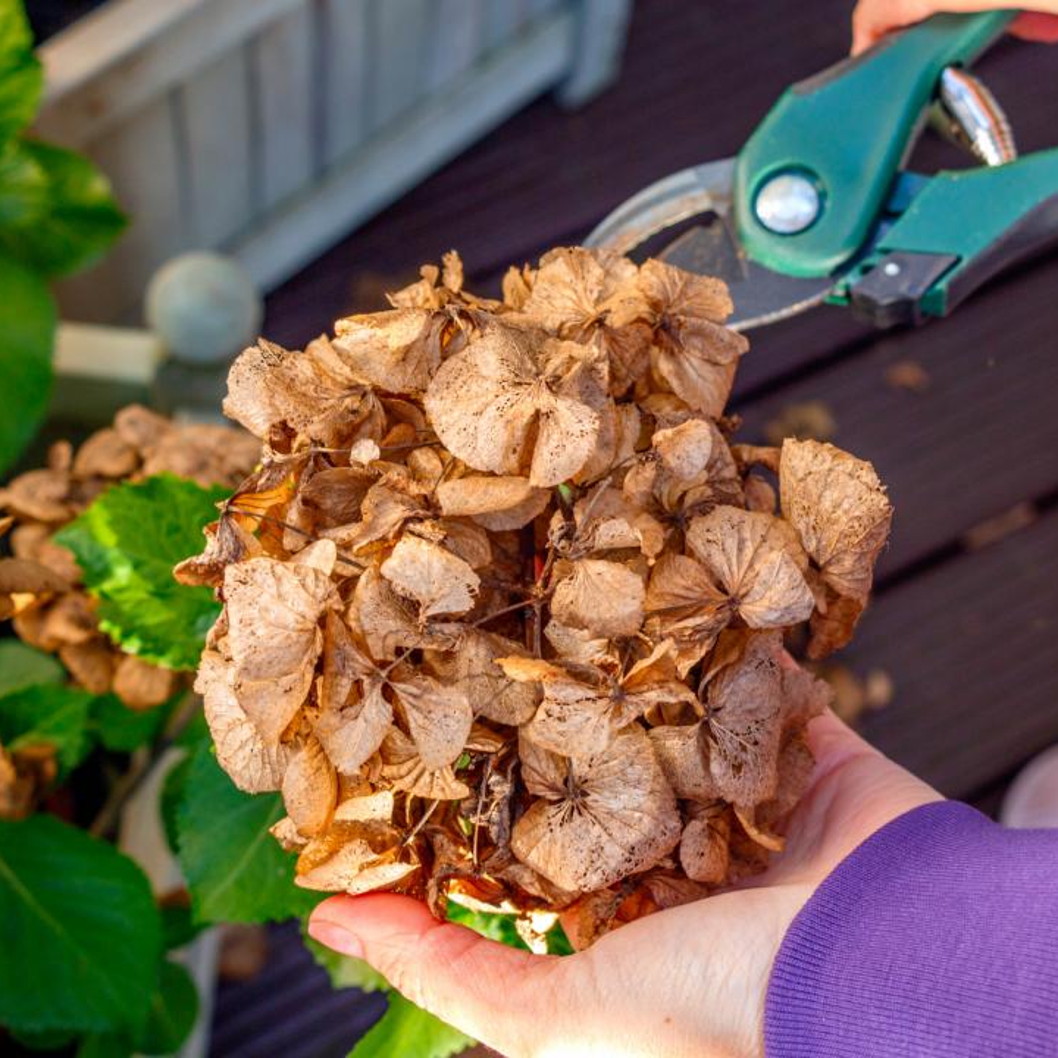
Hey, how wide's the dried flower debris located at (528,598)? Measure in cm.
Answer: 14.1 cm
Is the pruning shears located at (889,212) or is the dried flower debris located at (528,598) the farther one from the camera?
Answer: the pruning shears
